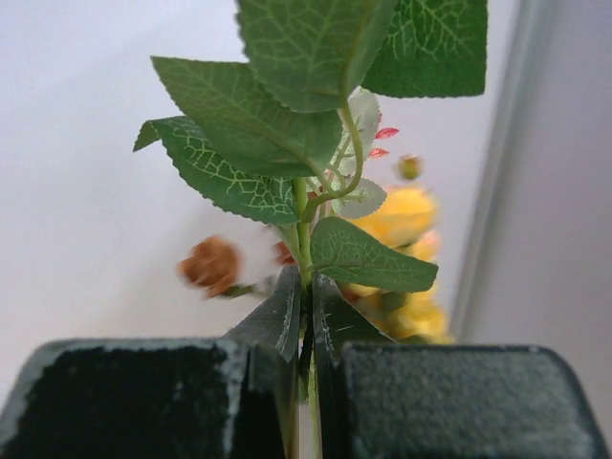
viewer distance to the spot at pixel column 343, row 88:
8.6 cm
extra camera distance the spot at pixel column 578, row 346 compared to the green stem seen at column 301, row 206:
32.8 cm
depth to the spot at pixel column 229, row 231:
58.5 cm
est. distance the green stem seen at column 301, row 206 to the spot at pixel column 229, row 231:
48.6 cm
